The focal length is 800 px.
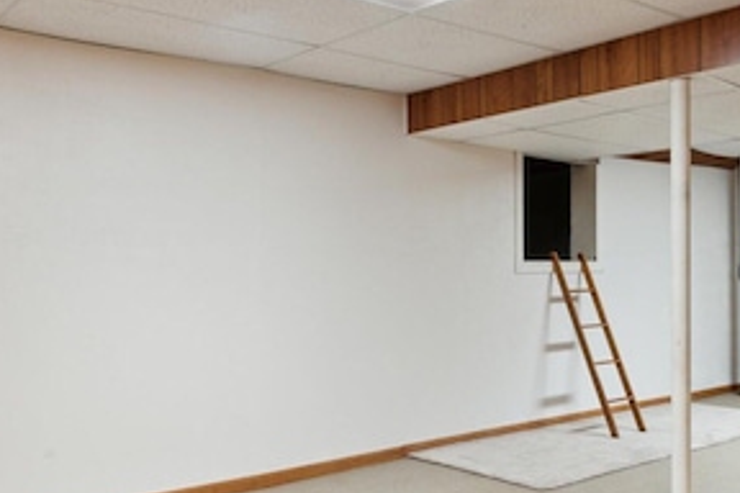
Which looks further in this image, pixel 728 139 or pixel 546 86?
pixel 728 139

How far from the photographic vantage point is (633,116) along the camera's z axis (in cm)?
478

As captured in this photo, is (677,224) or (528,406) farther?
(528,406)

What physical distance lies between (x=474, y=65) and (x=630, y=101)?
2.80 feet

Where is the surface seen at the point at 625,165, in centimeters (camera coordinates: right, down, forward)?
(218, -67, 689)

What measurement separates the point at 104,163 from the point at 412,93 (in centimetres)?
204

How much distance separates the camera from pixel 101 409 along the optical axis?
3.94m

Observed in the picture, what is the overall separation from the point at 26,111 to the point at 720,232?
628cm

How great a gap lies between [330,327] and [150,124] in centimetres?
154

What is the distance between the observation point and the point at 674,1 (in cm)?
342

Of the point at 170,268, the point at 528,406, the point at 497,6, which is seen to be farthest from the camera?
the point at 528,406

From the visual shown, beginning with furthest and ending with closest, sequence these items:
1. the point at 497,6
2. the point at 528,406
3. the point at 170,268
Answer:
the point at 528,406 → the point at 170,268 → the point at 497,6

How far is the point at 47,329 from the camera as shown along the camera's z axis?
151 inches

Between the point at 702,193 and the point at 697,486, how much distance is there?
393cm

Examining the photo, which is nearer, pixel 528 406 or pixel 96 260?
pixel 96 260

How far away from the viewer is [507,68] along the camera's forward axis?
14.7 ft

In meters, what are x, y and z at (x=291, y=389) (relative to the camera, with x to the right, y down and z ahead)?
(-0.45, 0.84, 4.62)

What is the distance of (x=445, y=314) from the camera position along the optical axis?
5.42 metres

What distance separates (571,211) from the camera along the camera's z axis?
6.43m

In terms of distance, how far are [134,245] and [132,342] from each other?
1.62 ft

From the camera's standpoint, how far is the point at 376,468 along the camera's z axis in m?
4.84

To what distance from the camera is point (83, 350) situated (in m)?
3.92

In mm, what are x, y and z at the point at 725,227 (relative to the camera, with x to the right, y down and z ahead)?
(3454, -171, 7747)
